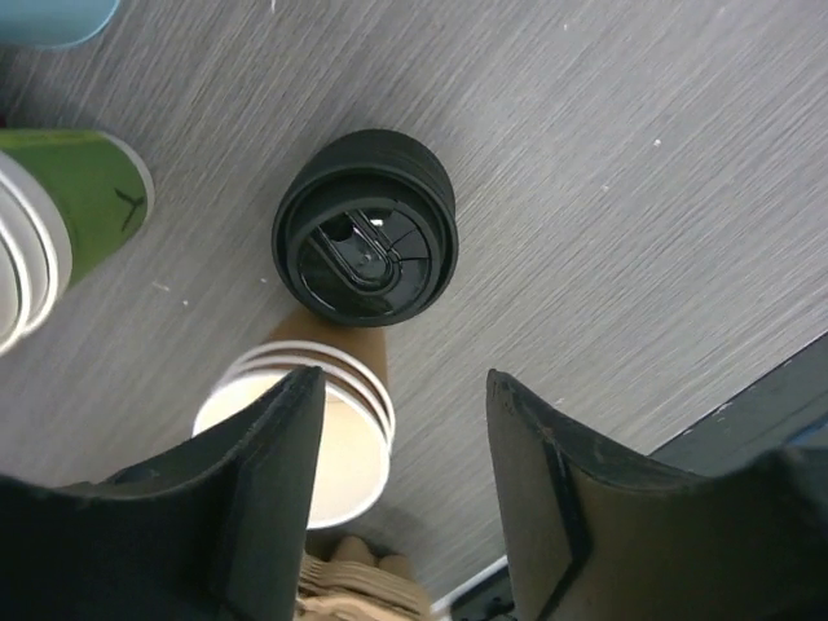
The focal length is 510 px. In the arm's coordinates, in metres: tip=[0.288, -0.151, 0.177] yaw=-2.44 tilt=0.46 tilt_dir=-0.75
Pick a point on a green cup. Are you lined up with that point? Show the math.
Green cup: at (87, 175)
Going straight down, the gripper lands at: (416, 269)
Gap right in the picture ≈ -0.152 m
Gap up in the picture ≈ 0.040 m
Picture right, in the arm's axes = (cos(yaw), sin(yaw)) = (cos(-2.44), sin(-2.44)) = (-0.764, -0.645)
Picture up, in the arm's axes = (-sin(yaw), cos(yaw)) = (0.645, -0.764)
Move = gap right × picture right + gap up × picture up = -0.152 × (-0.764, -0.645) + 0.040 × (0.645, -0.764) = (0.142, 0.067) m
Target = tip + move = (0.288, -0.151) + (0.142, 0.067) = (0.430, -0.084) m
Distance to move = √(0.142² + 0.067²) = 0.157 m
Lined up (within 0.02 m)? 0.157 ≥ 0.02, so no
